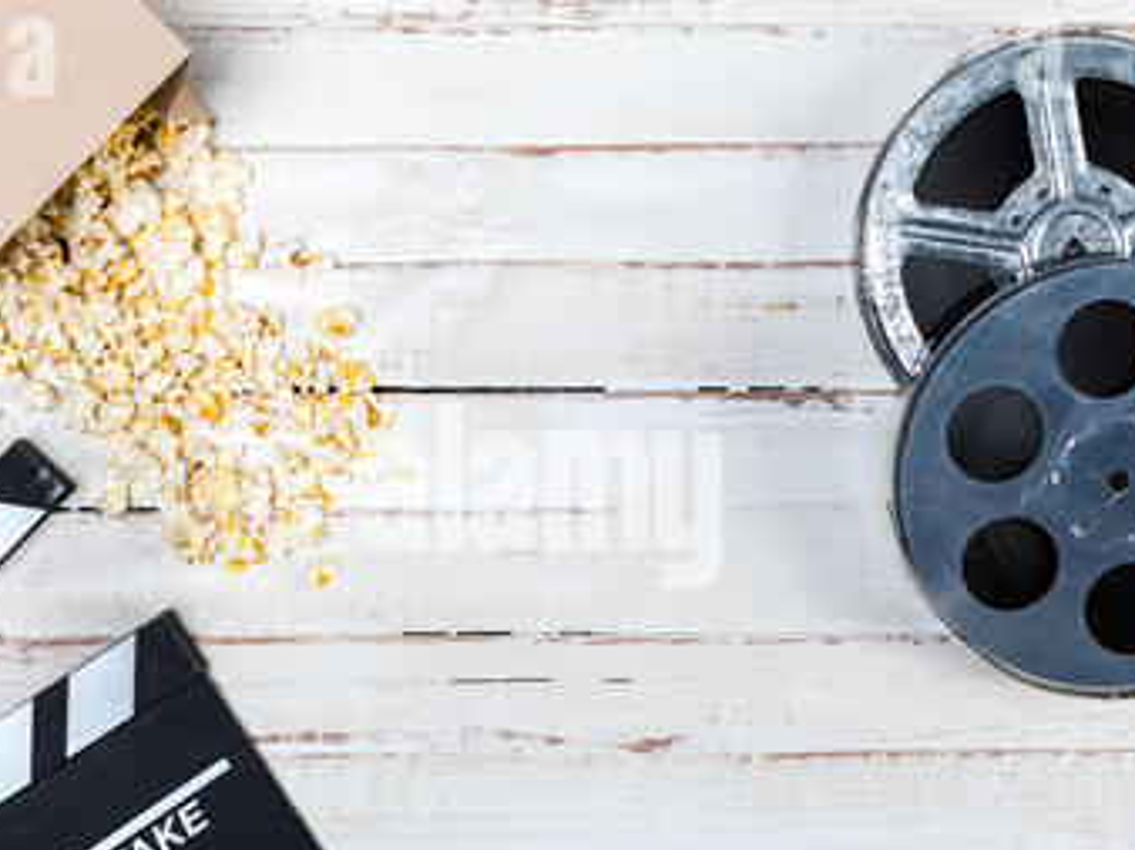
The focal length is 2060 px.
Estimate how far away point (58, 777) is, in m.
0.894
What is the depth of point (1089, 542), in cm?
82.2
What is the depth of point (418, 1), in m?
0.884
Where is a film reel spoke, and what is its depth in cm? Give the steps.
Location: (1056, 119)
Edge pixels: (1042, 48), (1066, 196)
Size in pixels = √((1066 - 1042)² + (196 - 48)²) = 150 px
Real size ≈ 6.2 cm
Depth = focal length · real size / size in pixels = 2060 · 6.2 / 150 = 85.1 cm
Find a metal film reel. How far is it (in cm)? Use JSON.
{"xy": [1059, 186], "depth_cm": 84.4}
